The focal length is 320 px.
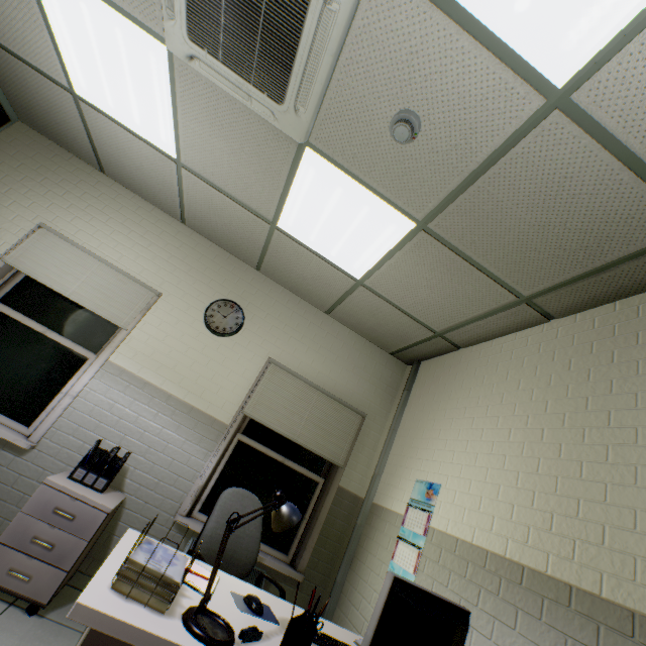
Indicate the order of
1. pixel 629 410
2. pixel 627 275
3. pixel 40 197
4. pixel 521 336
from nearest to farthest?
pixel 629 410 → pixel 627 275 → pixel 521 336 → pixel 40 197

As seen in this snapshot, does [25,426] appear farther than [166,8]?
Yes

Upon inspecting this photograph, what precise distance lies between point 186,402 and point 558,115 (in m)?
3.52

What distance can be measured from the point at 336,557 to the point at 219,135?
159 inches

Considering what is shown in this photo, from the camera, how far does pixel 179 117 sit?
2.49 m

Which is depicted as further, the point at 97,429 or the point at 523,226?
the point at 97,429

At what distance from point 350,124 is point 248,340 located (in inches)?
96.4

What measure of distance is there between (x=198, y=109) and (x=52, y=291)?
8.01 ft

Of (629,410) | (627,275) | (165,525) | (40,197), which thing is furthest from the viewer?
(40,197)

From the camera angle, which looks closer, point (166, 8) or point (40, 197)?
point (166, 8)

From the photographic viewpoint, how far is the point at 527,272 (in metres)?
2.26

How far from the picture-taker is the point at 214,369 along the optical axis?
3.46 metres

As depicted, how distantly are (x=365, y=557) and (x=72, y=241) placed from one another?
4190 mm

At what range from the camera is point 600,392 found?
1.91m

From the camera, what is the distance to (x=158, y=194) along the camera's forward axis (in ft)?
11.5

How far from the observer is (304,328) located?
3961mm

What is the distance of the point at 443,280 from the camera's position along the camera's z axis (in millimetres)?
2682

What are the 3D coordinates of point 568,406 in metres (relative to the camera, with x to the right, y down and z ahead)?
(1.54, 0.52, 2.03)

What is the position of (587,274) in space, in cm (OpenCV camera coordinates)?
(171, -32, 208)

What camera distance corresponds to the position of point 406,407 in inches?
147

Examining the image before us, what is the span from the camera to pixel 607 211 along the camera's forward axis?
5.66 ft

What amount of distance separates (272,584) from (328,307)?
2.86 meters

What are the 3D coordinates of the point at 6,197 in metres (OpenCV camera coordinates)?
(-3.21, -1.28, 3.28)
